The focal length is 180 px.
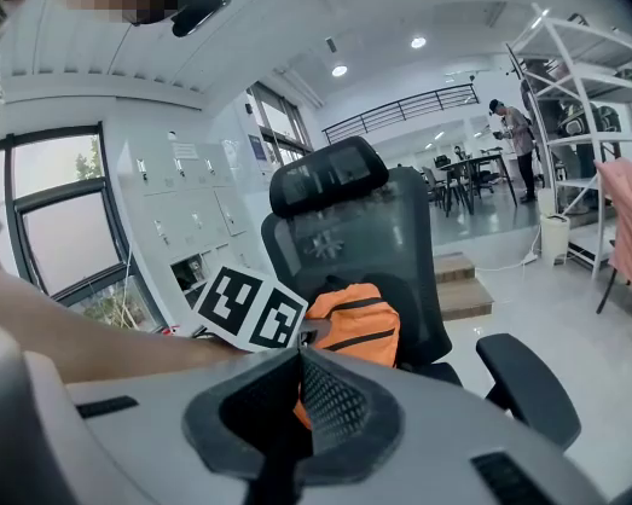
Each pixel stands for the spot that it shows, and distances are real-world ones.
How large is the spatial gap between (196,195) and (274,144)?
2912mm

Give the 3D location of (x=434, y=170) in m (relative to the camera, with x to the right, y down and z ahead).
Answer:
(1.722, -1.190, 2.331)

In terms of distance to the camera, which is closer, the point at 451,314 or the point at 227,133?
the point at 451,314

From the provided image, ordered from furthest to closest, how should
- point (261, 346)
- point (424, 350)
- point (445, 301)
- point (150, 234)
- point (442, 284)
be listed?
point (442, 284) → point (445, 301) → point (150, 234) → point (424, 350) → point (261, 346)

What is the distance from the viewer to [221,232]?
1.362 meters

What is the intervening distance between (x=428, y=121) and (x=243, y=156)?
469.5 cm

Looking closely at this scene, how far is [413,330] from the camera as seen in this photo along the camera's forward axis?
0.442 m

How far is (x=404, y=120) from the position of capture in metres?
3.988

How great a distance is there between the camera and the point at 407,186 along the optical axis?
0.460 metres

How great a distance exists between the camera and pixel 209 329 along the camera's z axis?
134mm

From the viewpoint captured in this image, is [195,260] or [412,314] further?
[195,260]

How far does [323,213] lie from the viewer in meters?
0.545

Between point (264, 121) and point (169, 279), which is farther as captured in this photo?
point (264, 121)

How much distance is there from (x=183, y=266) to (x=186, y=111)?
1.949 metres

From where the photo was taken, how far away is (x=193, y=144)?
1.216 metres

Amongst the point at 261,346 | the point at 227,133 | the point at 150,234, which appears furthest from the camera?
the point at 227,133

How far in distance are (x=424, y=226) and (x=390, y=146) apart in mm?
5139

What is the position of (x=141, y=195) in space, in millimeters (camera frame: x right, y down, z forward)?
(-1076, -377, 844)

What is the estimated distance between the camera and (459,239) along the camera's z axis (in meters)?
1.499

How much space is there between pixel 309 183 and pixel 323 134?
15.875ft

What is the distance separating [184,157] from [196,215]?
0.484 metres

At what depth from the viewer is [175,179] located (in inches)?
41.67

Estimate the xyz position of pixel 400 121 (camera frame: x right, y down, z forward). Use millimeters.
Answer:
(2211, -3384, 4014)
